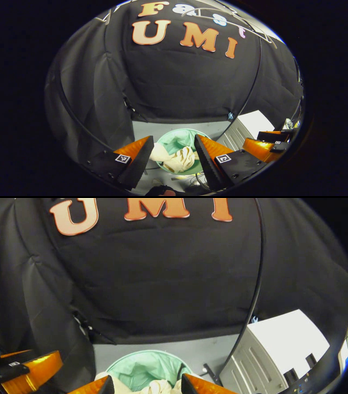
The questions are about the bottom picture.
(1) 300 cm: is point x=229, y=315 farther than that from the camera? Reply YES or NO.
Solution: NO.
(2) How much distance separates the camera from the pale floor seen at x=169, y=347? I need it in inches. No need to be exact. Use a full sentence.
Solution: The range from the camera to the pale floor seen at x=169, y=347 is 44 in.
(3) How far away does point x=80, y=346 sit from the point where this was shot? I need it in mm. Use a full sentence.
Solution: Point x=80, y=346 has a depth from the camera of 890 mm.
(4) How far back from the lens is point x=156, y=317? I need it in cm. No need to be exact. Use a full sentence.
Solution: Point x=156, y=317 has a depth from the camera of 103 cm.
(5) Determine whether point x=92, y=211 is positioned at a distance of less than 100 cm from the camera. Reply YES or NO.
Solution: YES.
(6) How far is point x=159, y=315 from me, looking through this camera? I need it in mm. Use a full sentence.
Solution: Seen from the camera, point x=159, y=315 lies at a depth of 1030 mm.
